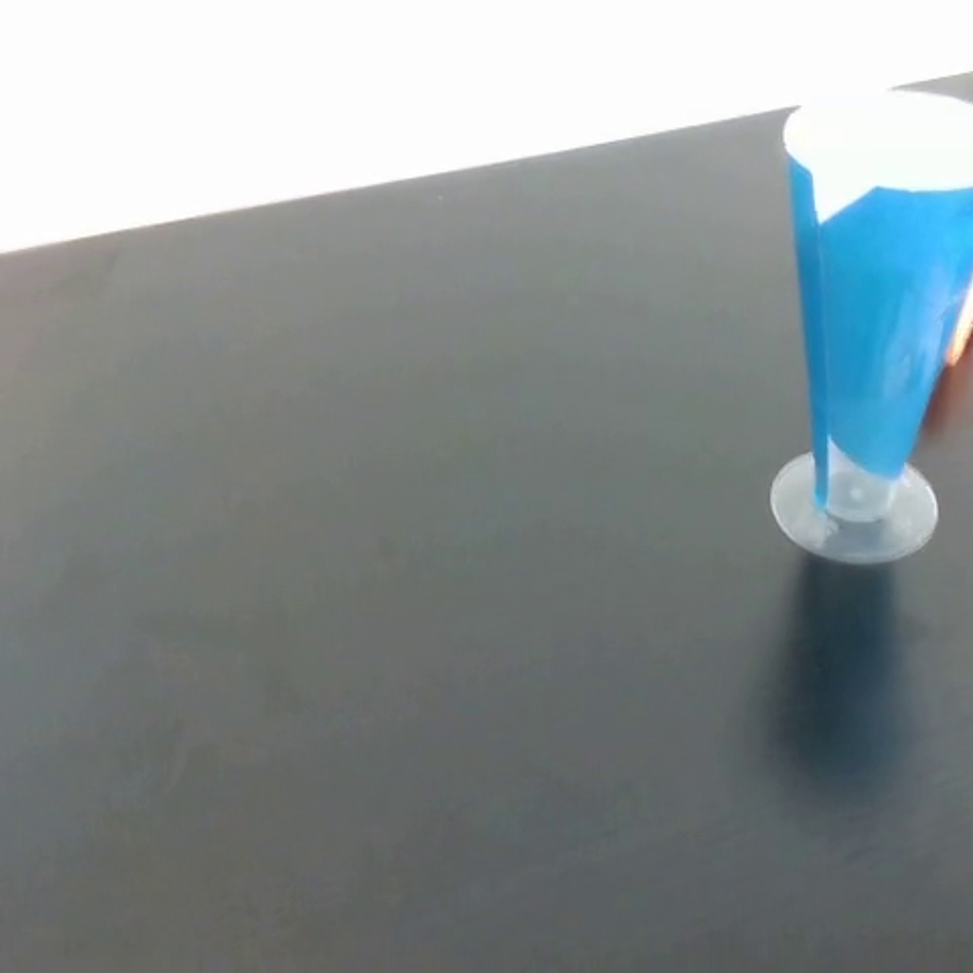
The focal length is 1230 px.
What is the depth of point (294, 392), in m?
0.453
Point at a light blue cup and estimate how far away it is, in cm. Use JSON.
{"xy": [899, 173], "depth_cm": 31.1}
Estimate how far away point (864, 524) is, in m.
0.388
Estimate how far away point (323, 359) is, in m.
0.470
